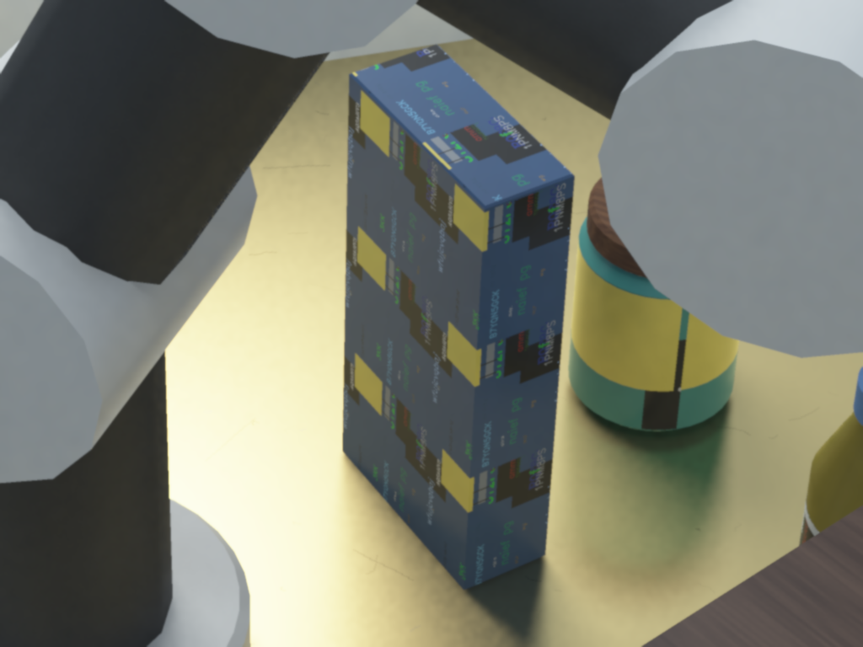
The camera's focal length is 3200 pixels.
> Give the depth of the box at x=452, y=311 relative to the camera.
114.0cm.
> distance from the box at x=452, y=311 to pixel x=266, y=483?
15.1cm.
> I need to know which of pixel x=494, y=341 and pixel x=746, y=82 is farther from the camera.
Pixel x=494, y=341.
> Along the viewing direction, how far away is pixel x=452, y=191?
110.8cm.
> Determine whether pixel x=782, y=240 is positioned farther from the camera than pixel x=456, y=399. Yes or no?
No.
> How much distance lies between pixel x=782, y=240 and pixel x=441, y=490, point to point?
34.8cm.
